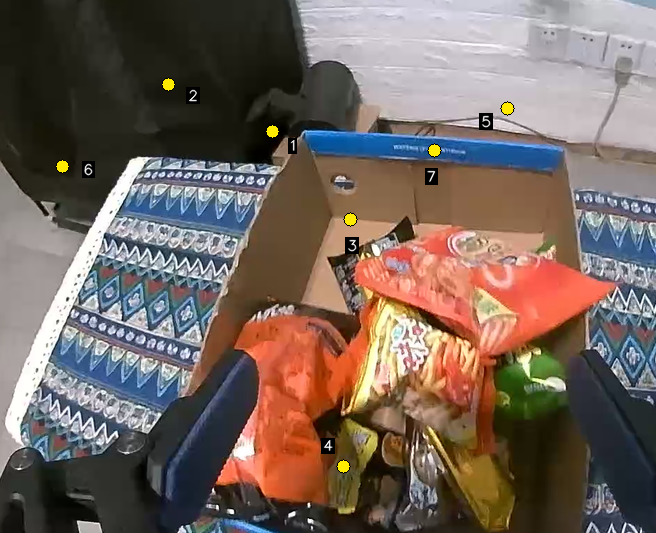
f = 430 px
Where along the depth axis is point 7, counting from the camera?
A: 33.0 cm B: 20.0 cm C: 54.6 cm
A
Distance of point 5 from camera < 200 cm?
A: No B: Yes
B
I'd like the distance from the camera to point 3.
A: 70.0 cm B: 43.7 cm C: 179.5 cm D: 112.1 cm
B
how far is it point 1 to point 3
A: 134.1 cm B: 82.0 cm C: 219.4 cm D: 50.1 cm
D
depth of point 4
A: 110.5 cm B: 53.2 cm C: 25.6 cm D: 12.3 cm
C
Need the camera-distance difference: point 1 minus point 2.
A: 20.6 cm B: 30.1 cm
B
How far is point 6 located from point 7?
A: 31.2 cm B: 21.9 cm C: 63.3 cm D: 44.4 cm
C
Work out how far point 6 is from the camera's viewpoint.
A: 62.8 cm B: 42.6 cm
A
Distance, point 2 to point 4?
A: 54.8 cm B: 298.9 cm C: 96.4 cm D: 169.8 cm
A
